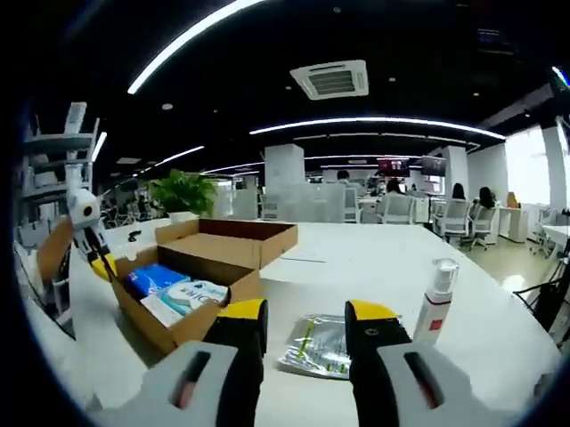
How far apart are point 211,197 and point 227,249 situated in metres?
0.625

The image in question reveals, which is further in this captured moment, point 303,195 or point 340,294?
point 303,195

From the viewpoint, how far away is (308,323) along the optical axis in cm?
24.9

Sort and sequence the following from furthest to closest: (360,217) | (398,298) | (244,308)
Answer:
(360,217) > (398,298) > (244,308)

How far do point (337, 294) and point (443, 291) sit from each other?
0.221 m

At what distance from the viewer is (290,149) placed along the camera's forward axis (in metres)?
5.407

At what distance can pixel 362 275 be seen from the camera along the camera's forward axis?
1.325 feet

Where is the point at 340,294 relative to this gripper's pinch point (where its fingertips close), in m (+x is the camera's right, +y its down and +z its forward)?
(0.066, 0.091, 0.203)

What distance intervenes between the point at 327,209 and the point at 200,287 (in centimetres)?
101.0

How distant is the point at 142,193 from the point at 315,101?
5123 mm

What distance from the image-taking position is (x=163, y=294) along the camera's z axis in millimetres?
208

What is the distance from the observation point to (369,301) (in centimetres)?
29.6

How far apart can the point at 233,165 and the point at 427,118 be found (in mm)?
5108

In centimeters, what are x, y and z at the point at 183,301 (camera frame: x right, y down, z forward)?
(-15.6, 11.2, 19.5)

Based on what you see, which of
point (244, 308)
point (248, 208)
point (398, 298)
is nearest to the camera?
point (244, 308)

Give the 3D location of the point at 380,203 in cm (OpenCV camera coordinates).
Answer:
(124.7, -21.5, 272.4)

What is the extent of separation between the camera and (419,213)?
3315 mm

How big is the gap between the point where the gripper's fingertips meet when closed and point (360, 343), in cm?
6.5

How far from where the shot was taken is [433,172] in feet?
9.127

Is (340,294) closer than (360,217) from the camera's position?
Yes

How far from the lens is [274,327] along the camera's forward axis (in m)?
0.241

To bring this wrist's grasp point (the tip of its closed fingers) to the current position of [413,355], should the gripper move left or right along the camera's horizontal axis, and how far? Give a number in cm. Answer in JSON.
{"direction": "right", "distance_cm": 3.3}

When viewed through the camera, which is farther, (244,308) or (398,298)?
(398,298)

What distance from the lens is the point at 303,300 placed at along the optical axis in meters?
0.319

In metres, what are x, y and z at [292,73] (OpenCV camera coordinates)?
(-0.101, -1.869, 1.908)

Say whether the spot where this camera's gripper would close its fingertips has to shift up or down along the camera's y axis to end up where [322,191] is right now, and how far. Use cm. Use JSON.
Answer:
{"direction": "up", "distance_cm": 22.1}

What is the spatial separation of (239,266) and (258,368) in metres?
0.202
